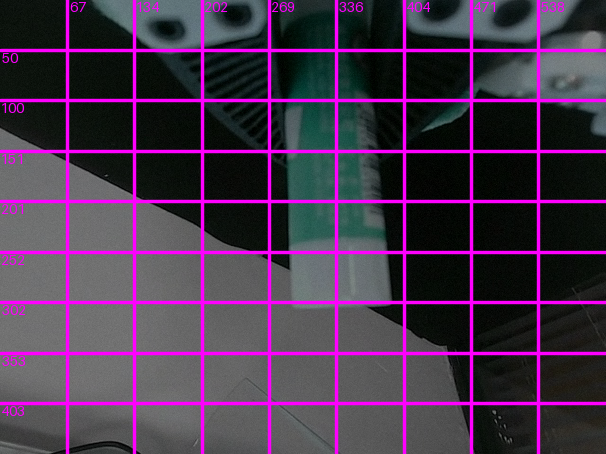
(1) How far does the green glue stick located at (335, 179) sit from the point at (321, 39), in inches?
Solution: around 1.3 inches
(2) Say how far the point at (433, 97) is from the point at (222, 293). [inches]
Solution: around 14.0 inches
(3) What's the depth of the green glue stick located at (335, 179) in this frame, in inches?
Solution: around 3.7 inches
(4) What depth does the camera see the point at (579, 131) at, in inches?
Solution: around 14.8 inches
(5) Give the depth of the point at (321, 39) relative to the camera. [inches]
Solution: around 3.9 inches
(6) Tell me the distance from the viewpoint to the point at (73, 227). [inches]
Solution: around 14.1 inches
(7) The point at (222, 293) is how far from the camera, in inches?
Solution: around 16.6 inches
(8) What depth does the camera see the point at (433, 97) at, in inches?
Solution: around 3.8 inches
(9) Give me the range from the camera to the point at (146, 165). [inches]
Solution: around 14.8 inches
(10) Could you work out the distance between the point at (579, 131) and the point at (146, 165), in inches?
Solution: around 14.9 inches
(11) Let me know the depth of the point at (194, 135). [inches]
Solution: around 14.2 inches
